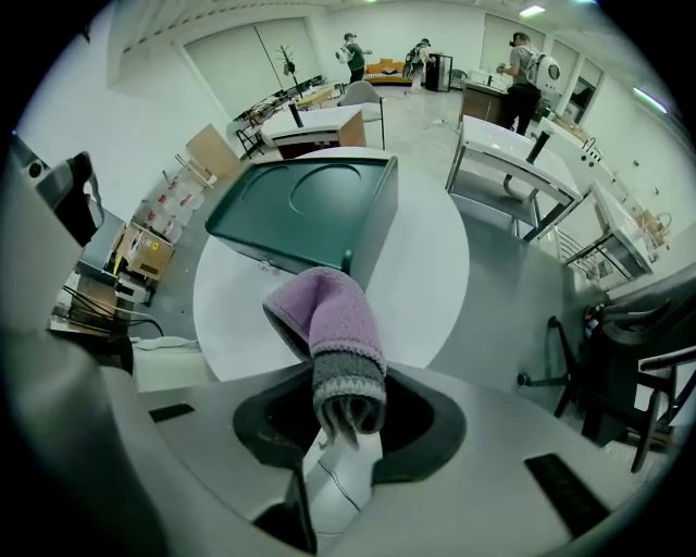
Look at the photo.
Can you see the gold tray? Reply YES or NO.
NO
Point <425, 342> is it farther from camera than point <359, 240>? Reply YES or NO.
YES
depth check: point <367, 273> beyond the cloth? Reply YES or NO.
YES
Determine whether point <474, 210> is located at a distance greater than 40 cm from the camera. Reply YES or NO.
YES
